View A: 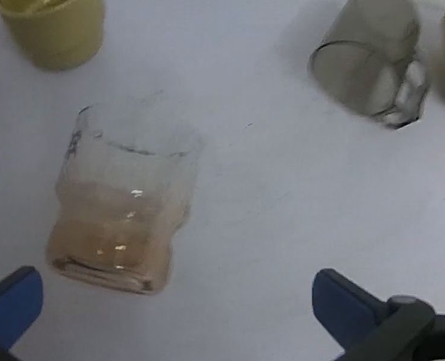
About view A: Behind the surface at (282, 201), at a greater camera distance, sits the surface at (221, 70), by 5.1cm.
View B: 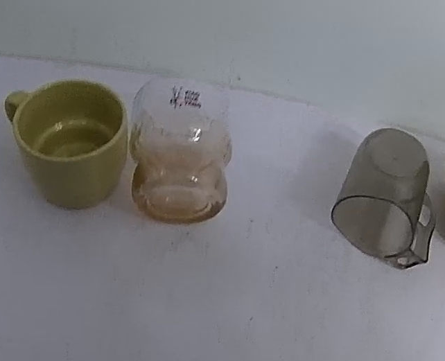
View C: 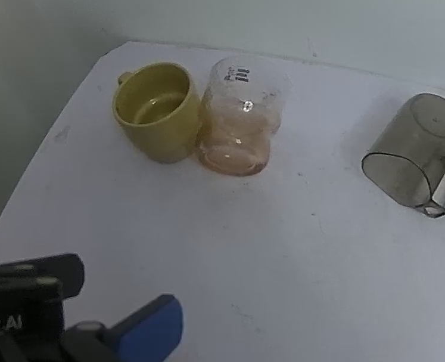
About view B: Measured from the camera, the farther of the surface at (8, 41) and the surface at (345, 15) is the surface at (8, 41).
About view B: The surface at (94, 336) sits 36.9cm from the camera.
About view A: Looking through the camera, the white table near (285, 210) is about 28.6cm away.
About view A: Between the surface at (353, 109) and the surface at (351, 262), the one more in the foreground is the surface at (351, 262).
